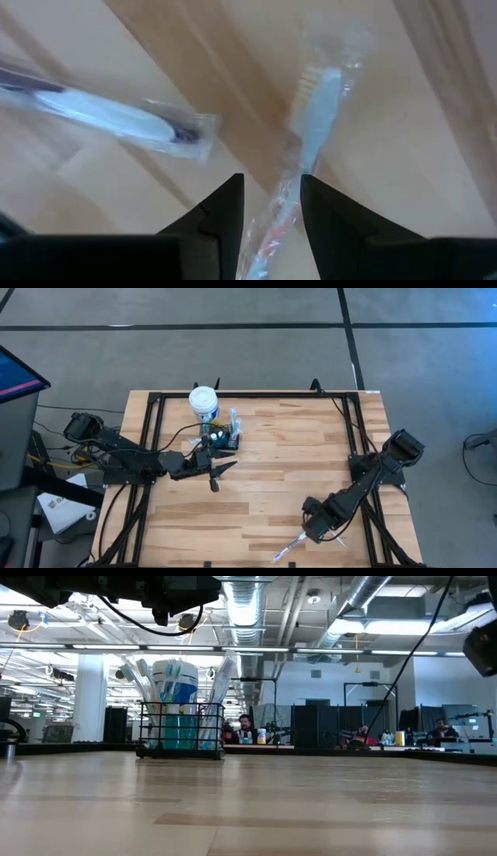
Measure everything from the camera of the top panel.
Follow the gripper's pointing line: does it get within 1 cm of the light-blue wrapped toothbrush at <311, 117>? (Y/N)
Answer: N
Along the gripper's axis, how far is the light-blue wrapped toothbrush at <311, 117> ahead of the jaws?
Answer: about 1.6 cm
